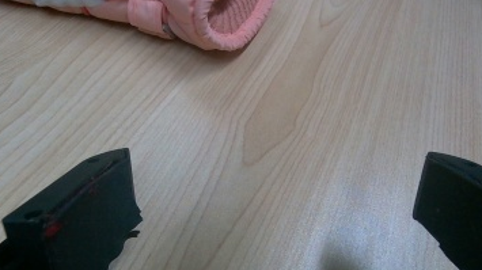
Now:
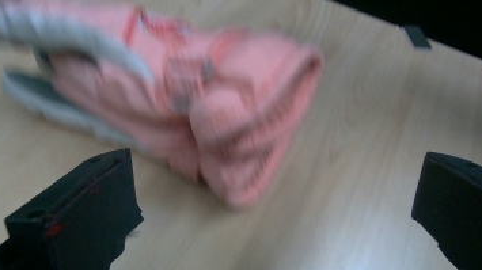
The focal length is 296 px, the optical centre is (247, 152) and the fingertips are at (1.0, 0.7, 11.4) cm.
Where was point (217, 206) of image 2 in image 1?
[202, 55]
